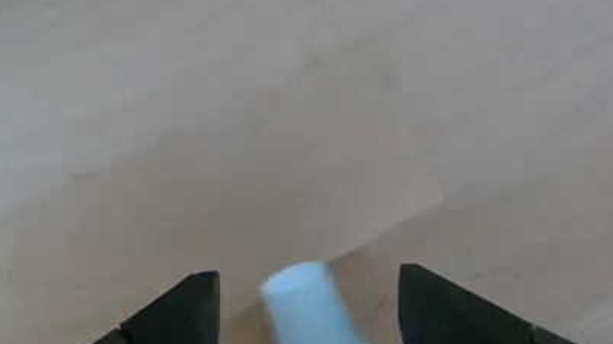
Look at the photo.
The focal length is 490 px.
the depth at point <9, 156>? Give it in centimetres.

11.1

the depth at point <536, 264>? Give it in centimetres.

13.8

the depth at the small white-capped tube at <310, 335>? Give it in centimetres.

11.2

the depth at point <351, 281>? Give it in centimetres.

12.6

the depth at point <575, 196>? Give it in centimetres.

14.2

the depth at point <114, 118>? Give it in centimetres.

11.7

